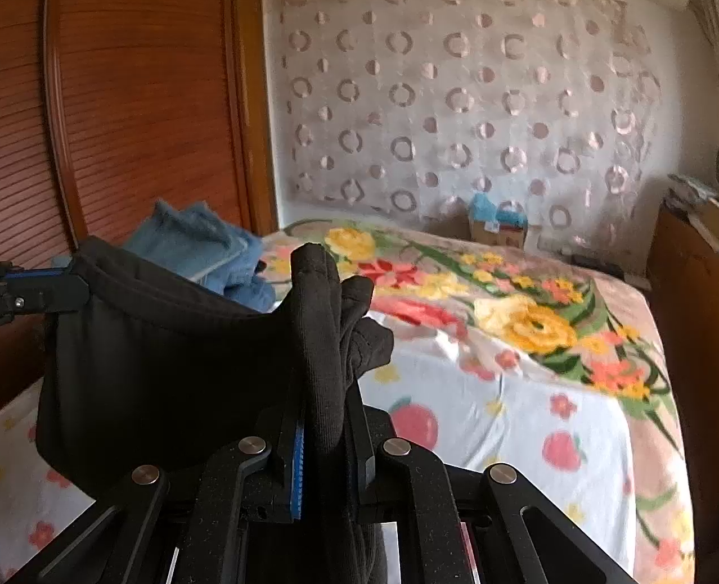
In camera coordinates, the surface at (153, 144) has a depth of 0.825m.
The depth of the black pants located at (161, 366) is 0.146m.
The distance between the camera and the wooden wardrobe located at (105, 113) comes out to 0.642m.
The vector from the surface at (160, 280) to the wooden wardrobe located at (105, 113) has a length of 0.876m.
Comparing how far the surface at (160, 280) and the surface at (229, 238) are from the camera, the farther is the surface at (229, 238).
